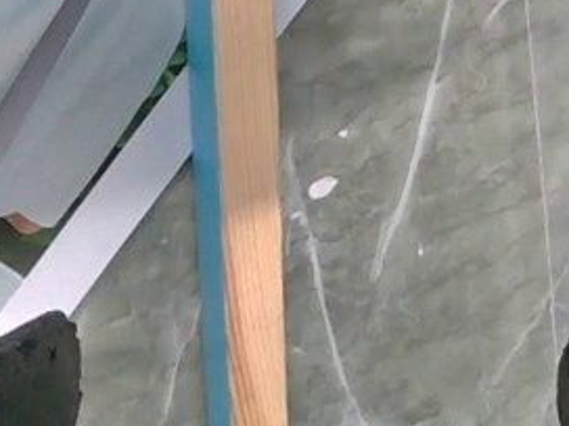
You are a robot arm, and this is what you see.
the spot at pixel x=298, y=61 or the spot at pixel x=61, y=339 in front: The spot at pixel x=61, y=339
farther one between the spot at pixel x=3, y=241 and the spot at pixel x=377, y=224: The spot at pixel x=377, y=224
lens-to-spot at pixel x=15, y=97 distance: 20.4 centimetres
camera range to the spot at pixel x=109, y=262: 22.7 centimetres
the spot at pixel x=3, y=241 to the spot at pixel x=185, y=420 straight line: 7.2 centimetres
